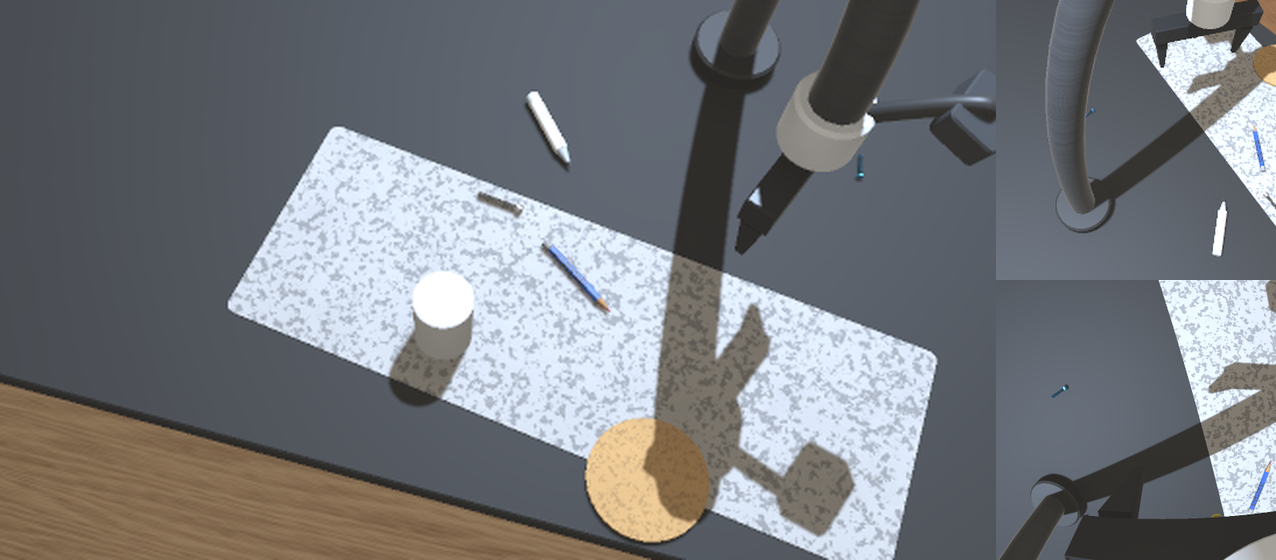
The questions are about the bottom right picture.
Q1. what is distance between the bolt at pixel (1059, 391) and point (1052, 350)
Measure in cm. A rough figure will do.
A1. 6 centimetres.

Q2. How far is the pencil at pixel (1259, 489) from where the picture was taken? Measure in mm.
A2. 283 millimetres.

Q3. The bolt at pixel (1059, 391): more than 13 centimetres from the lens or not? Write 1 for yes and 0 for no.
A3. 1

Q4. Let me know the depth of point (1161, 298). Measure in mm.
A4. 247 millimetres.

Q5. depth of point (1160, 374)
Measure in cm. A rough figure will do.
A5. 27 centimetres.

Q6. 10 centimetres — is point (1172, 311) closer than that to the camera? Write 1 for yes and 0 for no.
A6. 0

